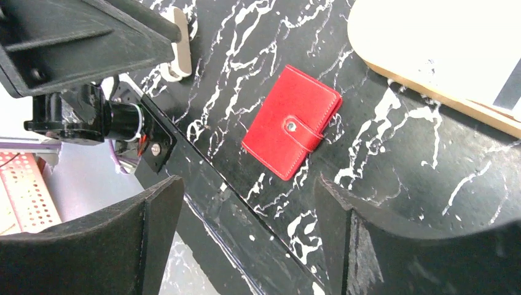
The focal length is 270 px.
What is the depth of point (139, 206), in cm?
9.8
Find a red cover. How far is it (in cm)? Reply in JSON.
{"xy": [301, 106], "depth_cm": 27.1}
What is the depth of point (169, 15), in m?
0.385
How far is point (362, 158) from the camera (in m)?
0.256
